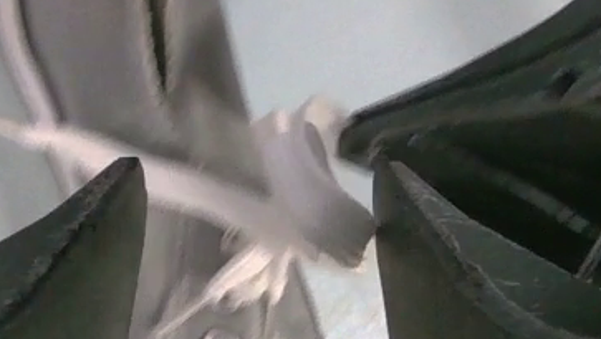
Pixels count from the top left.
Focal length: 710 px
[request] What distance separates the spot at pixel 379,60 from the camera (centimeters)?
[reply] 30.4 centimeters
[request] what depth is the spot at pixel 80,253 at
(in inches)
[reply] 3.9 inches
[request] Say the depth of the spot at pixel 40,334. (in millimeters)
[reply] 83 millimeters
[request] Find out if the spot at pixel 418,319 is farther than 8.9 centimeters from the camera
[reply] Yes
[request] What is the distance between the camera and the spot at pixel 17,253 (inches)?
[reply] 3.7 inches
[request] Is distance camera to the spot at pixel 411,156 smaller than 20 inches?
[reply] Yes
